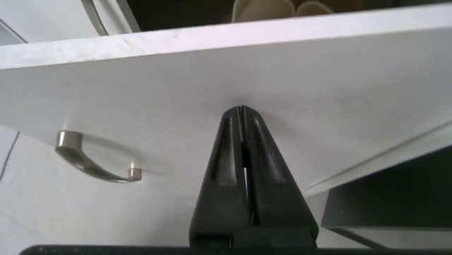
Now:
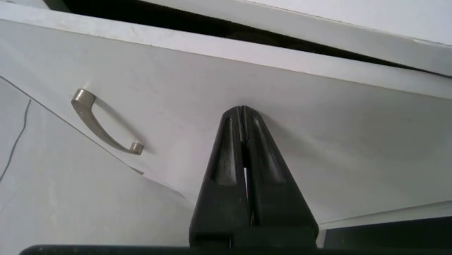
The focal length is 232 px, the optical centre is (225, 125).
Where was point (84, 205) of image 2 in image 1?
[91, 176]
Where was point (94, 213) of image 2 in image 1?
[102, 184]
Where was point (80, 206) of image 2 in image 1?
[87, 177]
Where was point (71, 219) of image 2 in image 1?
[79, 189]
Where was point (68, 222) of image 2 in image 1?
[76, 191]
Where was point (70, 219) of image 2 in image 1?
[78, 189]
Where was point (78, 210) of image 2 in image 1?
[86, 180]
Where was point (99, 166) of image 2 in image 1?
hidden
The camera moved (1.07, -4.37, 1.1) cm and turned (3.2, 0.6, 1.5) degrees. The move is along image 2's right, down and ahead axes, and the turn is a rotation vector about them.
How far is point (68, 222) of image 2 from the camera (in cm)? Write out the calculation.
Match in image 1: (76, 191)
Lens distortion: small
With the camera's turn undone = (76, 191) rotated by (-3.2, -0.6, -1.5) degrees = (72, 210)
Parallax in y = 210 − 222 = -12 px
Pixels from centre = 210 − 125 = 85 px
Depth = (focal length × move down − pixels from centre × move ahead) ÷ parallax = (232 × (-4.37) − 85 × 1.1) ÷ (-12) = (-1013.84 − 93.5) ÷ (-12) = -1107.34 ÷ (-12) = 92.3 cm
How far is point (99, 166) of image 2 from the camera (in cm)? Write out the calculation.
Match in image 1: hidden, so can't triangulate
Depth by eye ≈ 99.6 cm
